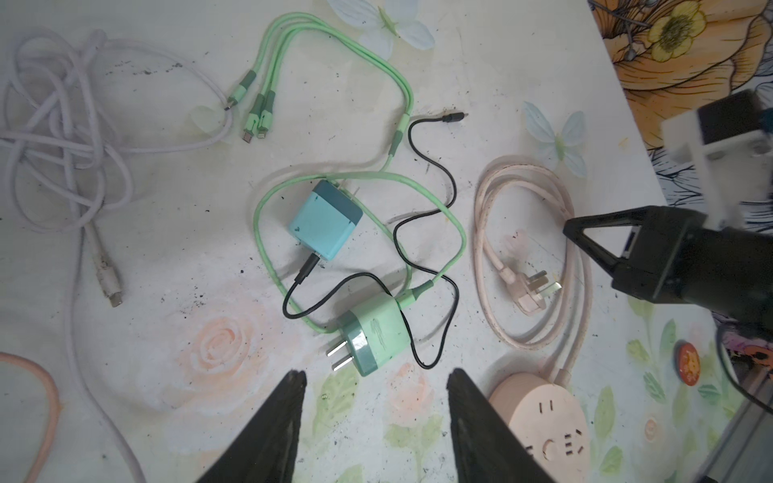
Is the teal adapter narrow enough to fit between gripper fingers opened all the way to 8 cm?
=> yes
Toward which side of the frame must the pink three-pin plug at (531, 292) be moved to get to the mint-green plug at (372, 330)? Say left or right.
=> left
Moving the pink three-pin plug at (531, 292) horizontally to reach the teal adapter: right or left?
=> left
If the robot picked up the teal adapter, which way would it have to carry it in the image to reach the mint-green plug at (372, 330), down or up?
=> down
